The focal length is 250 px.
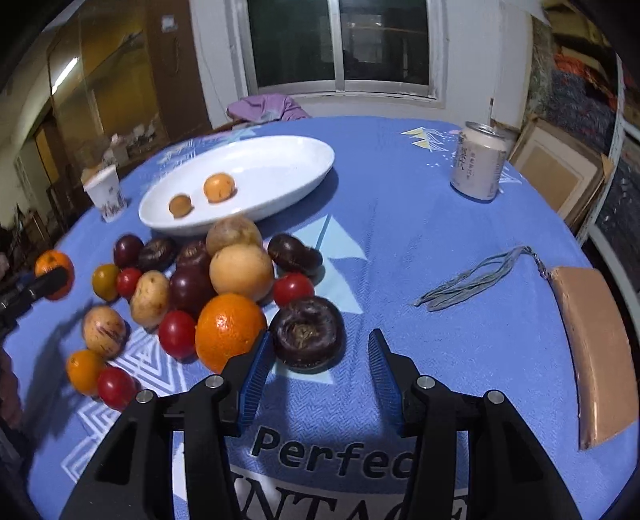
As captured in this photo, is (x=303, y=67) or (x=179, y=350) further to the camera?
(x=303, y=67)

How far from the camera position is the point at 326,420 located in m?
0.117

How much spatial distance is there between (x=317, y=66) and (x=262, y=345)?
157.3 cm

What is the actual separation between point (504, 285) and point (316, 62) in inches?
60.36

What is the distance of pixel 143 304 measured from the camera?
147mm

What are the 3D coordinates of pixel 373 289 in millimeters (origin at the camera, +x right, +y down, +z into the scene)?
(38, 12, 177)

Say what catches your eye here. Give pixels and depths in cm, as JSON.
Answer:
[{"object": "dark brown fruit", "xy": [307, 339], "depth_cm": 12.6}]

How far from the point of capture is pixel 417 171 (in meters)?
0.308

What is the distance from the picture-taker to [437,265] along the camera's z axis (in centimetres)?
18.8

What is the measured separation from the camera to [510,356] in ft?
0.409

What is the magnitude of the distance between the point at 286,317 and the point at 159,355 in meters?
0.111

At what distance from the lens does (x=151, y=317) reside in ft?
0.489

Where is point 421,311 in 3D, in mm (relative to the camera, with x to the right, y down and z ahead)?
(69, 27, 160)

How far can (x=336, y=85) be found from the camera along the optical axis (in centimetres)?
112.1

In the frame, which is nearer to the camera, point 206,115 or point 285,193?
point 285,193

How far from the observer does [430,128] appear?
17.58 inches

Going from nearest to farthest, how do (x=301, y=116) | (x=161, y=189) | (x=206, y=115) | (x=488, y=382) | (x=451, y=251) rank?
1. (x=488, y=382)
2. (x=451, y=251)
3. (x=161, y=189)
4. (x=301, y=116)
5. (x=206, y=115)

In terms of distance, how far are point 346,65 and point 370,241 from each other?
4.625 ft
